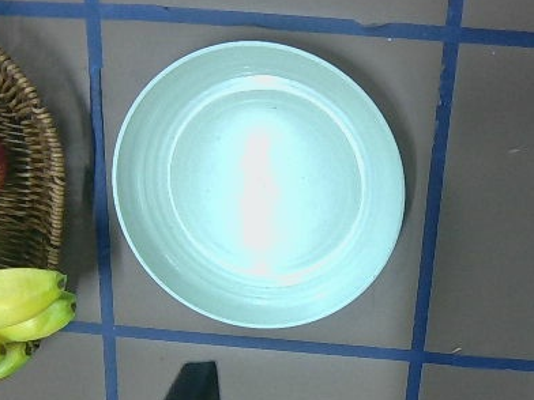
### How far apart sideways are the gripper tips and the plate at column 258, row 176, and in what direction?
Left: 9.1 centimeters

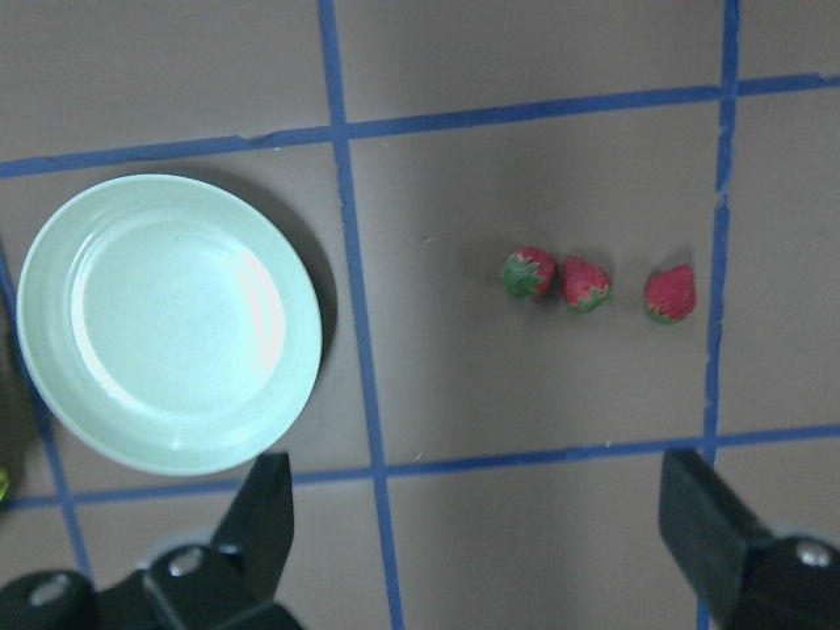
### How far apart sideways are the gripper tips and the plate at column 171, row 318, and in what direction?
Left: 19.1 centimeters

